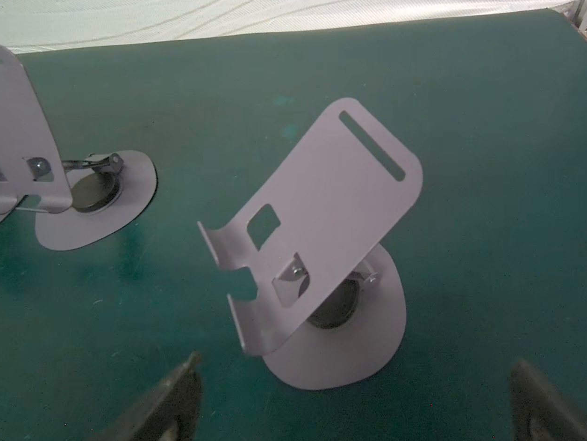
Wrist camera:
pixel [316, 94] range from camera (cm): 29
pixel [177, 310] range from camera (cm): 20
pixel [564, 333] range from camera (cm): 14
